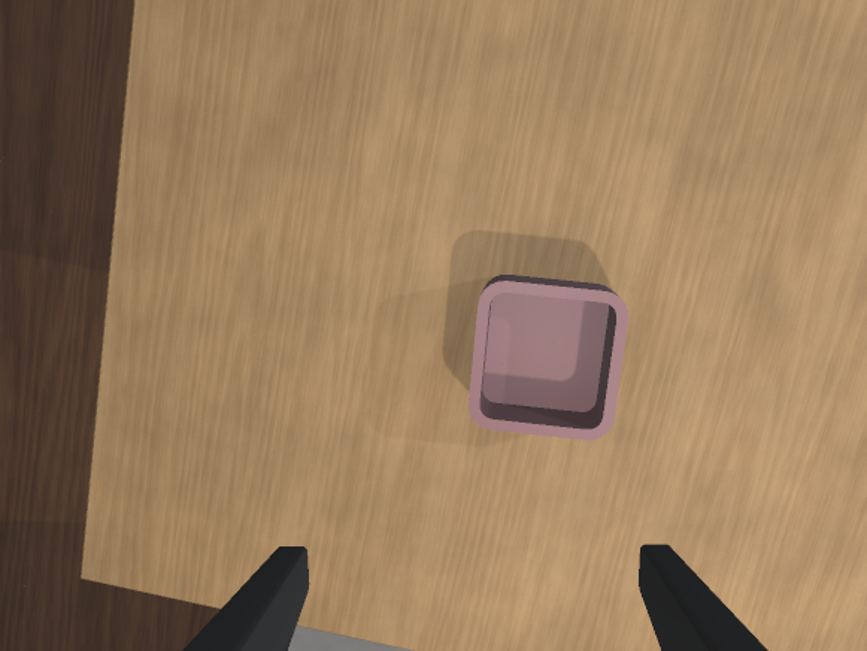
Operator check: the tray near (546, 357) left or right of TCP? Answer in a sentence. With respect to the fingers, the tray near (546, 357) is located on the right.
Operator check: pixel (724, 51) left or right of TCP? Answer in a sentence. With respect to the fingers, pixel (724, 51) is located on the right.
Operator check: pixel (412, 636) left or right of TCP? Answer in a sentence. With respect to the fingers, pixel (412, 636) is located on the left.
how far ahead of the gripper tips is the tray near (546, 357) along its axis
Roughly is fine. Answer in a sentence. Only counting the approach direction, the tray near (546, 357) is forward of the fingertip plane by 0.32 m.
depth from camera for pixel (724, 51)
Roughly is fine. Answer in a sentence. The camera depth at pixel (724, 51) is 0.44 m.
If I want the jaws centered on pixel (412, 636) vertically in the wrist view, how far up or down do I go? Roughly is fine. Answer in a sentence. In the gripper's frame, pixel (412, 636) sits relative to its pointing line, up or down, at 0.23 m down.
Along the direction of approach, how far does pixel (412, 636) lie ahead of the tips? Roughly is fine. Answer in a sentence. Along the gripper's pointing direction, pixel (412, 636) lies ahead of the fingertips by 0.33 m.
